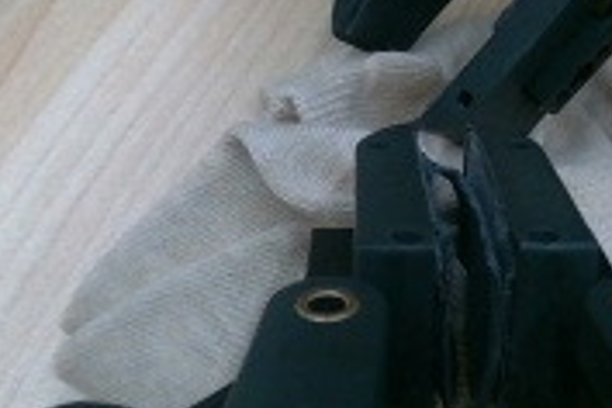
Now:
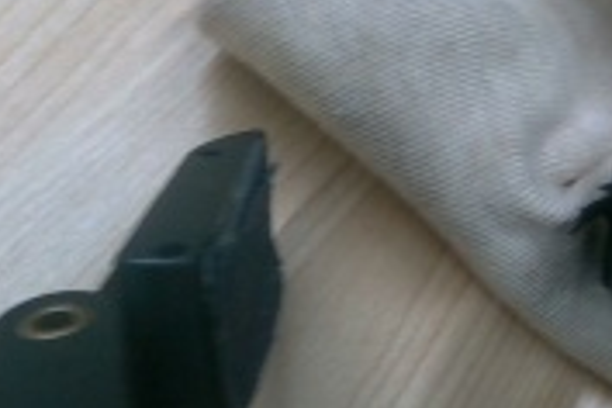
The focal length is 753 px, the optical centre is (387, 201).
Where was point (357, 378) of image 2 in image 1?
out of view
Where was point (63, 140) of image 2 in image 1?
out of view
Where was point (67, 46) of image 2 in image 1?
out of view
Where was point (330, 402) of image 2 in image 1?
out of view
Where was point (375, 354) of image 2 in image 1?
out of view
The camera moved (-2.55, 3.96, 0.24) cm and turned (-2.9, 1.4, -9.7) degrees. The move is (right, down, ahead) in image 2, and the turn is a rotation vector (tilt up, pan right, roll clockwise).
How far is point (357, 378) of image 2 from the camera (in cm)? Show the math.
Same point in image 1: out of view, so can't triangulate
Estimated depth ≈ 10.4 cm
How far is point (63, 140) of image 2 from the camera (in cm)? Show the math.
Same point in image 1: out of view, so can't triangulate
Estimated depth ≈ 11.4 cm
